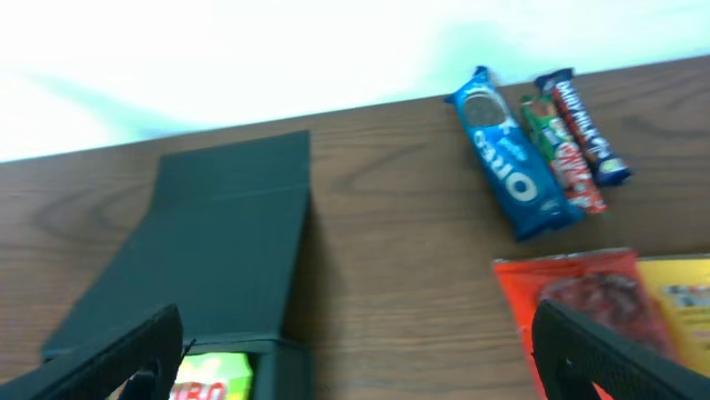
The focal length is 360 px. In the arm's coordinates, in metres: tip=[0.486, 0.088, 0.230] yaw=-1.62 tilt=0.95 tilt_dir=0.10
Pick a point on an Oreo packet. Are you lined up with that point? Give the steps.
Oreo packet: pixel (538, 210)
Spot straight below the gripper: (408, 376)
Error right in the picture ≈ 0.120 m
Error up in the picture ≈ 0.124 m
Picture right, in the arm's axes = (cos(yaw), sin(yaw)) = (cos(-1.62), sin(-1.62)) = (-0.049, -0.999)
Picture up, in the arm's axes = (-sin(yaw), cos(yaw)) = (0.999, -0.049)
Move = error right × picture right + error up × picture up = 0.120 × (-0.049, -0.999) + 0.124 × (0.999, -0.049) = (0.118, -0.126) m
Target = tip + move = (0.486, 0.088) + (0.118, -0.126) = (0.604, -0.038) m
Length of the move = √(0.118² + (-0.126)²) = 0.173 m
Lined up (within 0.02 m)? 0.173 ≥ 0.02, so no
